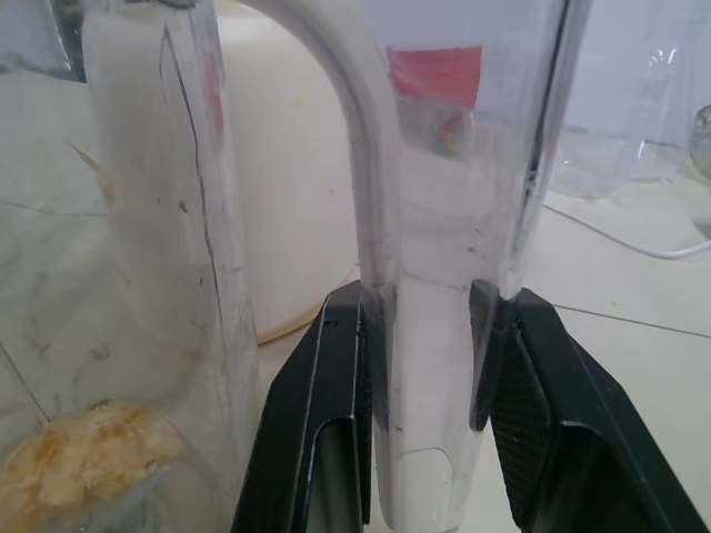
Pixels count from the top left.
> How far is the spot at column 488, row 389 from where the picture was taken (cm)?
7.8 centimeters
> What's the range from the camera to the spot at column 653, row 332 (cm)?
25.9 centimeters
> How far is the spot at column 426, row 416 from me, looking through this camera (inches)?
3.2 inches
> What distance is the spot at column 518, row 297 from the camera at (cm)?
7.7 centimeters
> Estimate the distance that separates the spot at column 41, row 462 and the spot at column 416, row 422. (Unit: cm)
9.8 centimeters
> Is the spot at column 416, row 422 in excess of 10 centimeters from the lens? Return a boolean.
false
